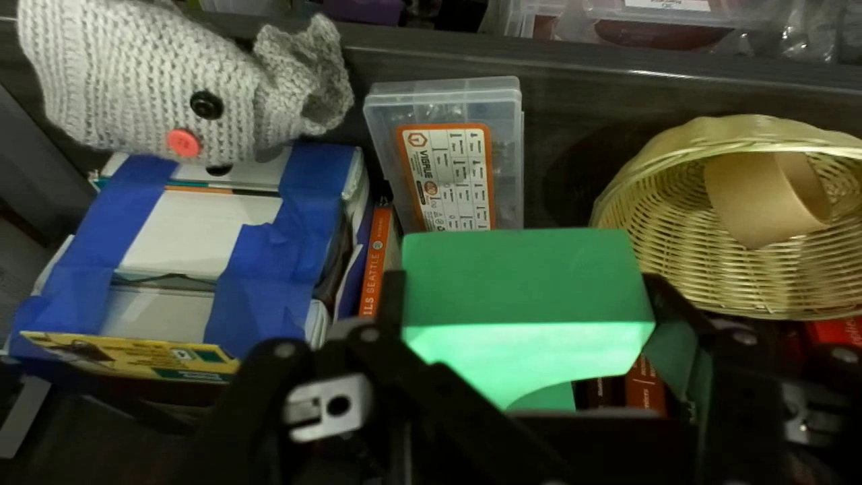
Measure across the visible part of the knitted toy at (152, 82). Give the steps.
Real span ≈ 19.6 cm
Opposite edges: (35, 70), (352, 103)
Span in pixels = sqrt((352 - 35)^2 + (103 - 70)^2) = 319 px
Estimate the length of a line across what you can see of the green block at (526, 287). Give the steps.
Real span ≈ 5.3 cm
Opposite edges: (525, 230), (529, 393)
Span in pixels = sqrt((529 - 525)^2 + (393 - 230)^2) = 163 px
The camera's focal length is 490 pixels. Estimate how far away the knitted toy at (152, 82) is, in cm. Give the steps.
Depth = focal length * real span / span in pixels = 490 * 19.6 / 319 = 30.1 cm
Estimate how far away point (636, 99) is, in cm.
30.8
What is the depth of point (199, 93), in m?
0.27
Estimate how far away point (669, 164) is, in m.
0.27
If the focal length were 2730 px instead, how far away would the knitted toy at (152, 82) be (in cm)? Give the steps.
Depth = focal length * real span / span in pixels = 2730 * 19.6 / 319 = 167.7 cm
